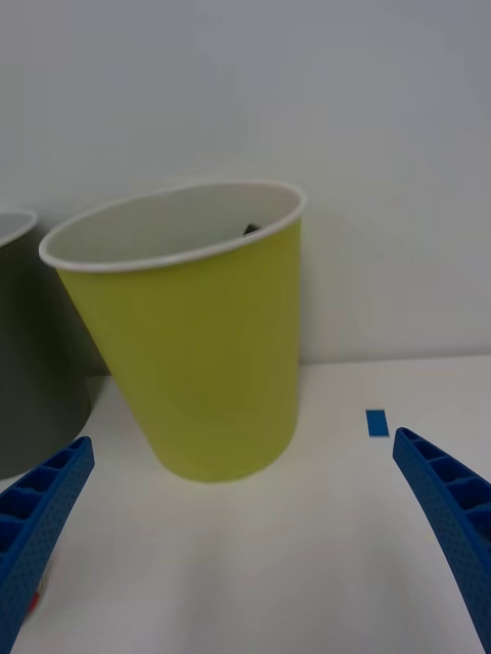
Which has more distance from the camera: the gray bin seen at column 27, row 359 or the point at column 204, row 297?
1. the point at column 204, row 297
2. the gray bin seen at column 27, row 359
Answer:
2
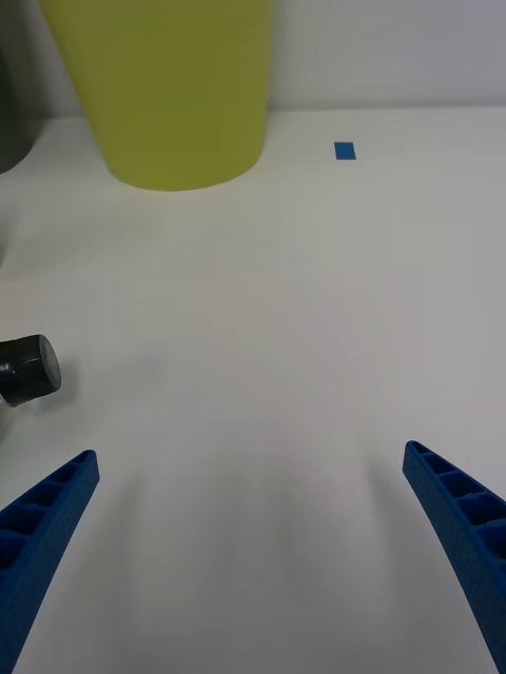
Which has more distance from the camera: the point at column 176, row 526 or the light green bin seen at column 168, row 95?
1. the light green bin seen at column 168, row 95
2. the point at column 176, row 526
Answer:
1
